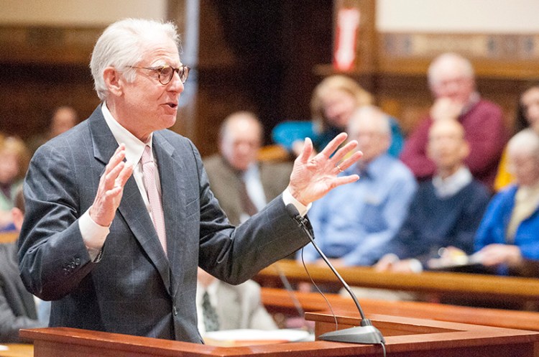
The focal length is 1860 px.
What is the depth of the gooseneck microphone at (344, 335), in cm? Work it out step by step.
Opposite edges: (293, 214), (375, 344)
True size across the line of sight ~ 32.9 cm
Apparent size = sqrt((375 - 293)**2 + (344 - 214)**2) = 154 px
Depth = focal length * true size / apparent size = 1860 * 32.9 / 154 = 397.4 cm
